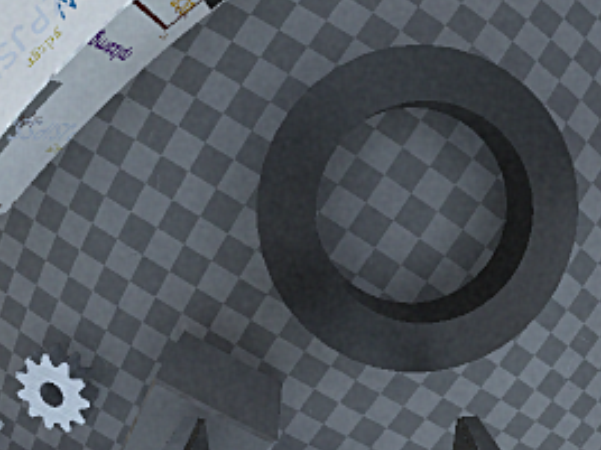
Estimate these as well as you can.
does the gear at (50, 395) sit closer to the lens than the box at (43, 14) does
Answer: no
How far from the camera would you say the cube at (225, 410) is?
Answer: approximately 147 millimetres
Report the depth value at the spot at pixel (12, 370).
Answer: approximately 190 millimetres
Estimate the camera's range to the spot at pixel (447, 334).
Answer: approximately 161 millimetres
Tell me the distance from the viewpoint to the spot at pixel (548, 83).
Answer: approximately 171 millimetres
